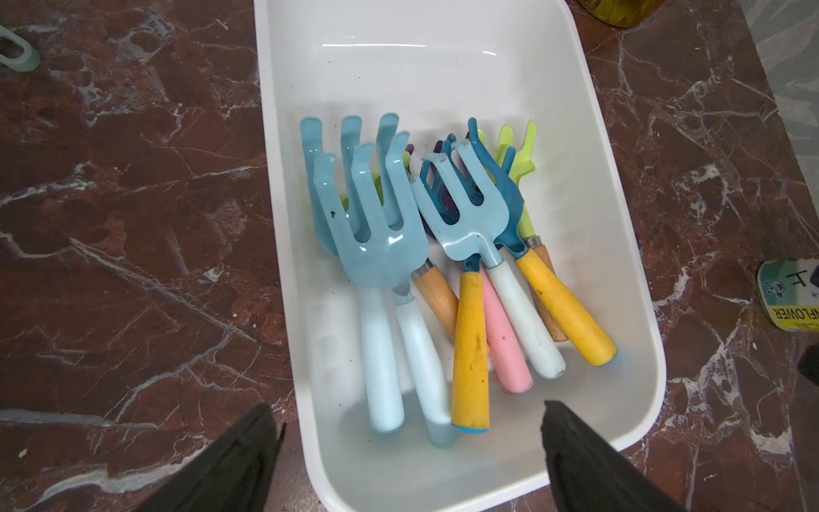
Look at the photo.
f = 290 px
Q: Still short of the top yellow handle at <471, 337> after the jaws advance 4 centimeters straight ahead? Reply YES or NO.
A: YES.
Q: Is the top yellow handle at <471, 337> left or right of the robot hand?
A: Right.
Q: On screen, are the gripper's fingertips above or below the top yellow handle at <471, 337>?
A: Below.
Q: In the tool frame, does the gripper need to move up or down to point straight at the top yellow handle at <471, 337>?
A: Down.
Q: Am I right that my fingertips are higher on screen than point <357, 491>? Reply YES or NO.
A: YES.
